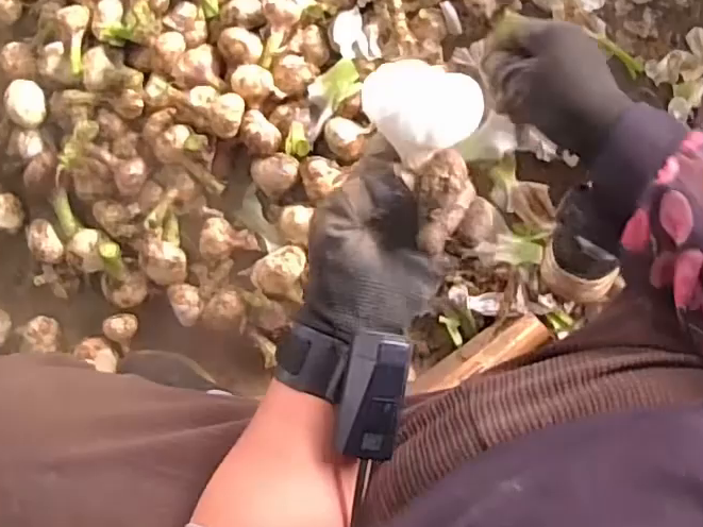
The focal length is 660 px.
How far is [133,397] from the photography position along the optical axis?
1.312 feet

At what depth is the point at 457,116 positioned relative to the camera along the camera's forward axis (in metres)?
0.335

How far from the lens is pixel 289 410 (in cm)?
36.4

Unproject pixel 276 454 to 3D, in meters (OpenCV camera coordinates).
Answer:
(-0.042, 0.108, 0.356)

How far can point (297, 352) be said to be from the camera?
0.377 m

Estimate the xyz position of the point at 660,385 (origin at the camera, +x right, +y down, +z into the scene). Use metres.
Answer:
(0.169, 0.074, 0.333)

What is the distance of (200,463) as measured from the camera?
398 millimetres

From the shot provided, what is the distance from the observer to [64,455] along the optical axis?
35.8 cm

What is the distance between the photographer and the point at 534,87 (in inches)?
16.35

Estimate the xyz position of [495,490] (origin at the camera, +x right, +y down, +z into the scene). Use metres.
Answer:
(0.055, 0.092, 0.245)

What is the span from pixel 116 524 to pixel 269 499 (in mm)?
100

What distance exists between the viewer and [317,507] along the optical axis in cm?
34.9

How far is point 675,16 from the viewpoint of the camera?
2.301 feet
